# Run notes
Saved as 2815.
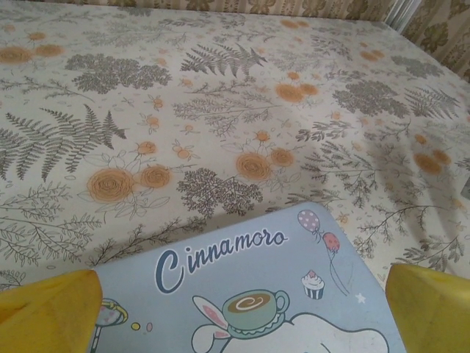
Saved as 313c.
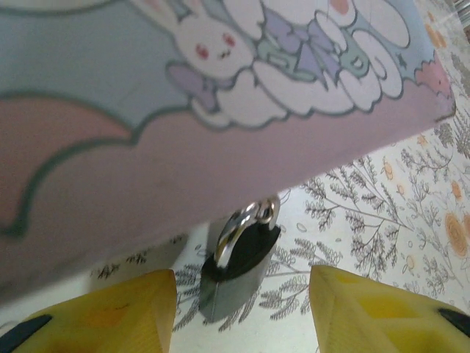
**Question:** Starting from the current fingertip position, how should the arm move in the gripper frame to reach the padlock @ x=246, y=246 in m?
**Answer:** 0.001 m to the right, 0.011 m up, 0.004 m forward.

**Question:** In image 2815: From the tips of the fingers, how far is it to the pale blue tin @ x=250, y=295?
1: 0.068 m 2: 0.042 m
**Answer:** 1: 0.068 m

